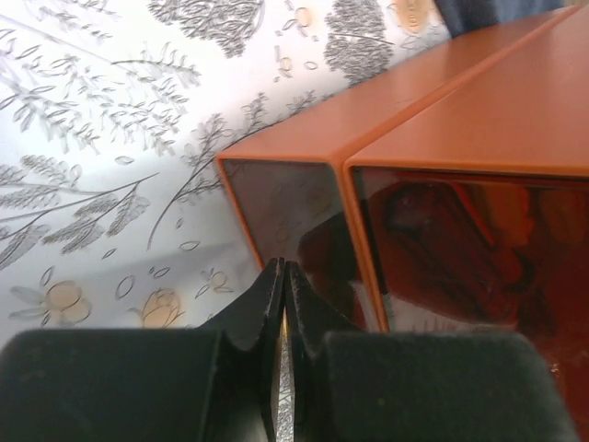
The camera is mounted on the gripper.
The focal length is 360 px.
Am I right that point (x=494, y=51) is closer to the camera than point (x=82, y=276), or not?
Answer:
No
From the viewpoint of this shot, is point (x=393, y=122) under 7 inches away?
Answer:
Yes
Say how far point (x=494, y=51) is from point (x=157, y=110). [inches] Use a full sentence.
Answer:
From point (x=494, y=51) to point (x=157, y=110) it is 6.1 inches.
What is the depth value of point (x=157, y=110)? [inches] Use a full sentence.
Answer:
Point (x=157, y=110) is at a depth of 5.5 inches.
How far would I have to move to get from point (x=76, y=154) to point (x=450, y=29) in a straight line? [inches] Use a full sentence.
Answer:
The distance separating point (x=76, y=154) and point (x=450, y=29) is roughly 10.4 inches.
